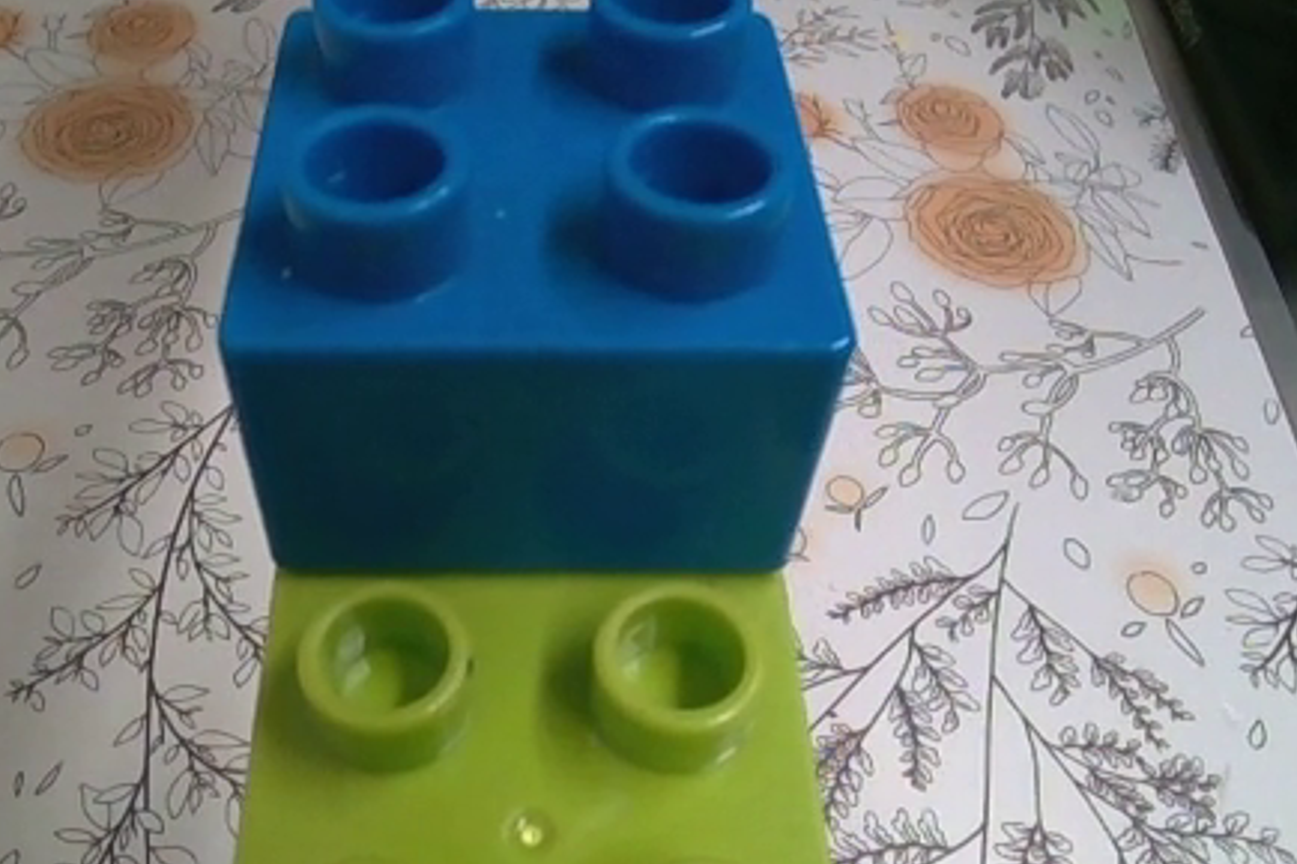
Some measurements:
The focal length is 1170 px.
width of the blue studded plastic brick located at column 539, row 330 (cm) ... 3
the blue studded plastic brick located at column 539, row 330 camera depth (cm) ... 6
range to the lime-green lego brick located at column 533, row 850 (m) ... 0.06
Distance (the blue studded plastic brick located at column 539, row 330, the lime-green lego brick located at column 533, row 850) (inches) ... 1
